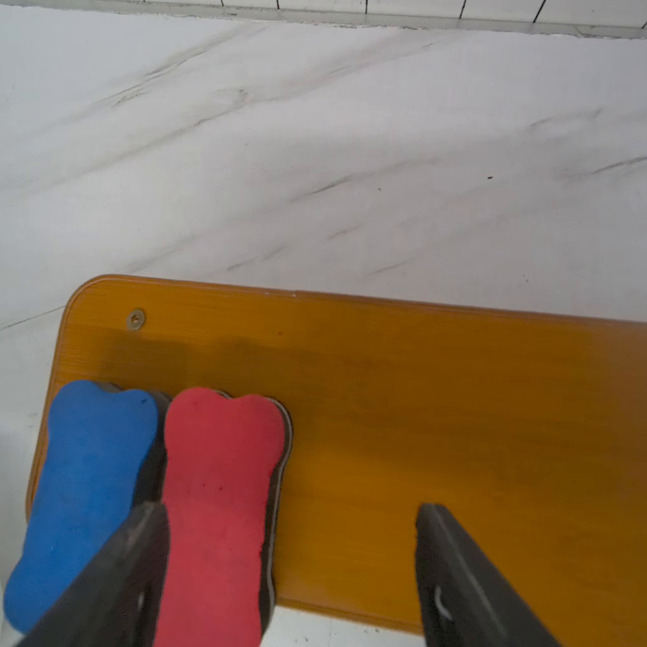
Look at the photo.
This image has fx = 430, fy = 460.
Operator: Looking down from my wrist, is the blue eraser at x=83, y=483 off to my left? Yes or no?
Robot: Yes.
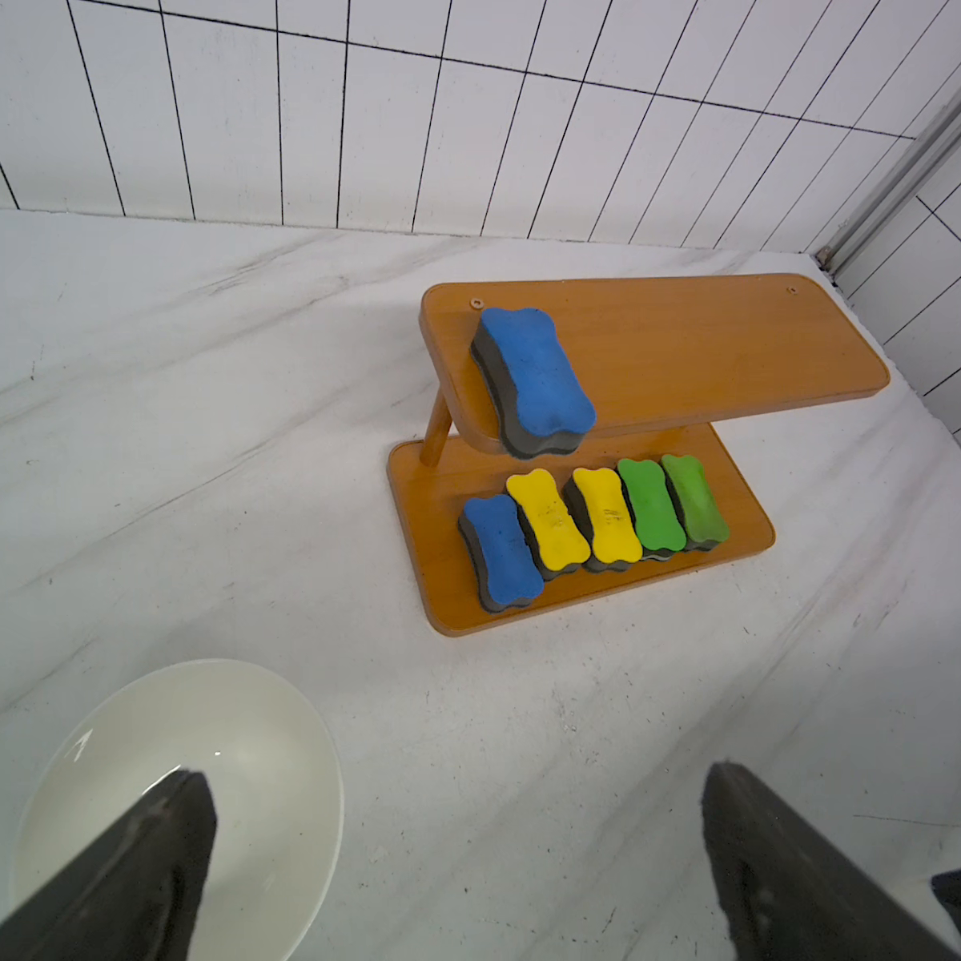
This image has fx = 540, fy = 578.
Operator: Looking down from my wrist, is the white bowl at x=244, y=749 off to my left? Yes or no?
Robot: Yes.
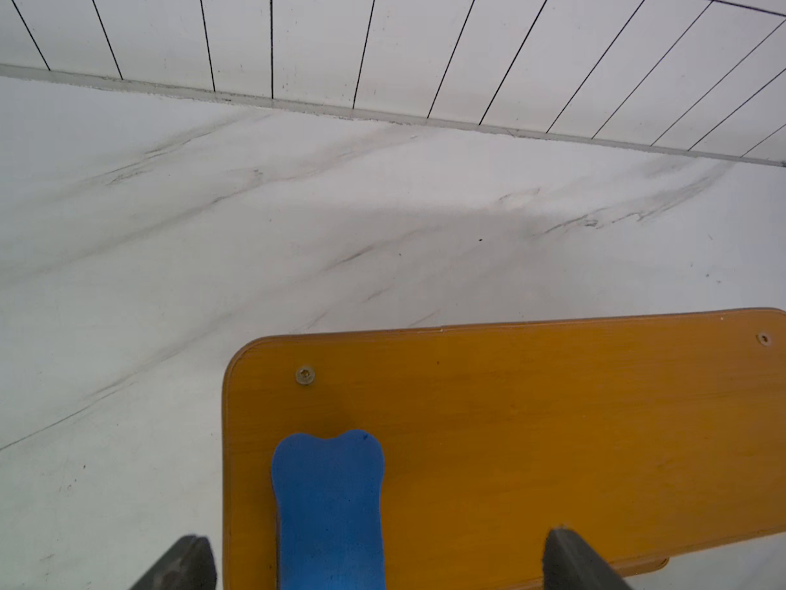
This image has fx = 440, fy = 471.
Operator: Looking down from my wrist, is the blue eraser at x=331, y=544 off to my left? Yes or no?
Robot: Yes.
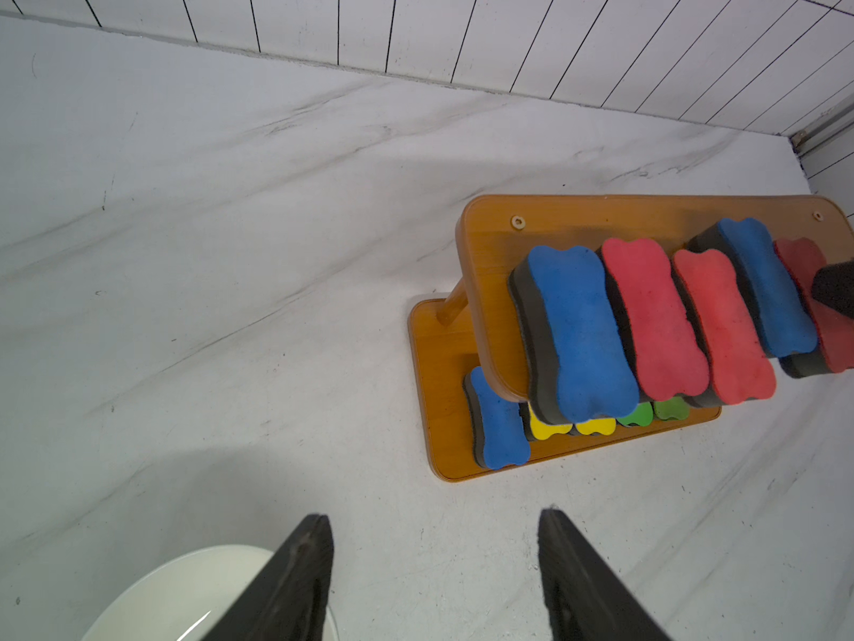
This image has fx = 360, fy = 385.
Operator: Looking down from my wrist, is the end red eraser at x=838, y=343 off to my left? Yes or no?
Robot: No.
